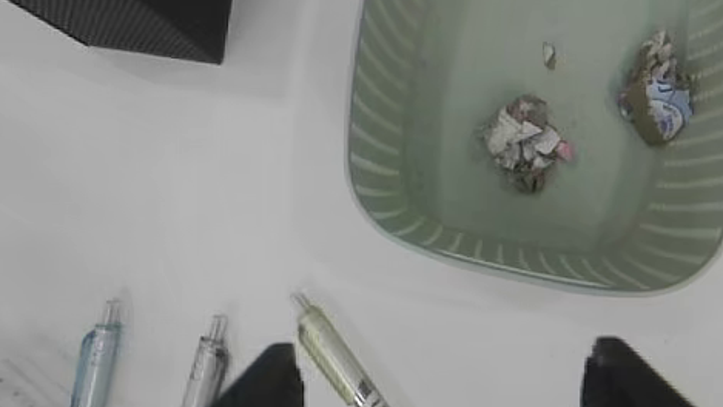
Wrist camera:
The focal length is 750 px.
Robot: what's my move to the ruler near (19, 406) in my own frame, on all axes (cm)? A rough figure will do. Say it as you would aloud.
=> Left by twenty centimetres, then down by seventeen centimetres, then forward by twenty centimetres.
